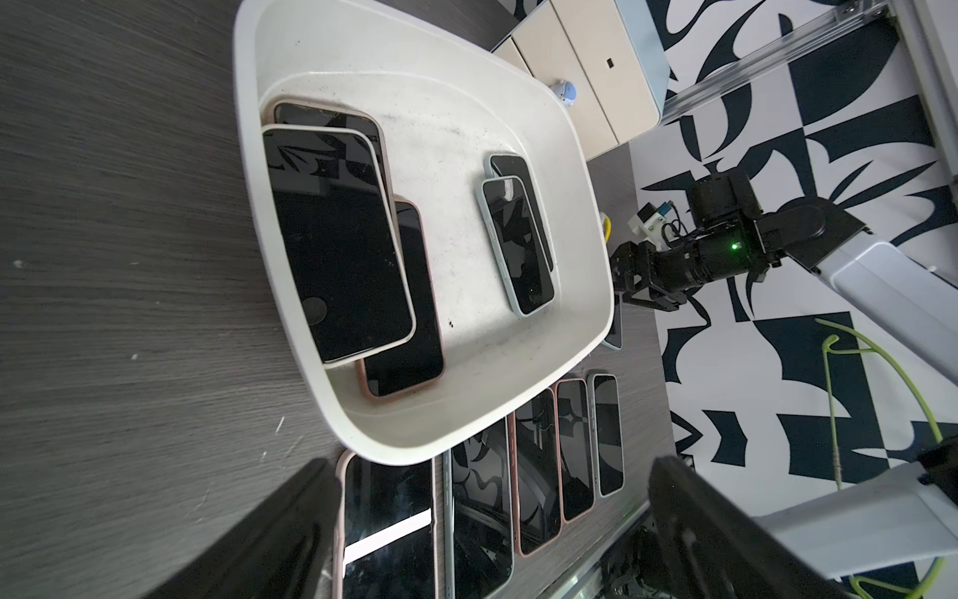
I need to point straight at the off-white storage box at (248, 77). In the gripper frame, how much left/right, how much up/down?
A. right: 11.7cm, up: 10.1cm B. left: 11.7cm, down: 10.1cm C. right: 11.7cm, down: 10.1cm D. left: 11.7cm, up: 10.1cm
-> D.
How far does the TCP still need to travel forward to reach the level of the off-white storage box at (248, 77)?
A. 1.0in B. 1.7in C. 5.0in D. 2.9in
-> C.
